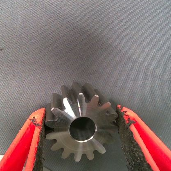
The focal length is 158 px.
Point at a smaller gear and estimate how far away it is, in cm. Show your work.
Location: (78, 128)
Edges: (45, 121), (114, 121)
Size in pixels = 114 − 45 = 69 px
Actual size ≈ 3.9 cm
Distance = focal length × actual size / size in pixels = 158 × 3.9 / 69 = 8.9 cm
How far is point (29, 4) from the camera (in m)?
0.10
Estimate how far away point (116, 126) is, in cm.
8.8
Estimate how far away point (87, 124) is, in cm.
9.0
